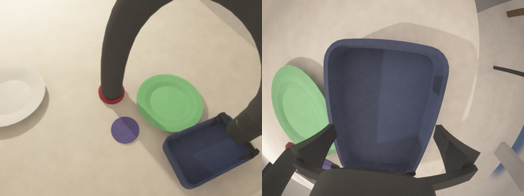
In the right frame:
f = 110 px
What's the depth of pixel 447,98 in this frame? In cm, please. 16.2
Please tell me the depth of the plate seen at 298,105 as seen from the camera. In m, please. 0.163
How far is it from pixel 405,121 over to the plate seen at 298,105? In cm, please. 22.0
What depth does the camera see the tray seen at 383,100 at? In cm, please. 16.0
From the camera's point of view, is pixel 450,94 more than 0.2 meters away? nope
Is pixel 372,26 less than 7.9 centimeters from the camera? nope
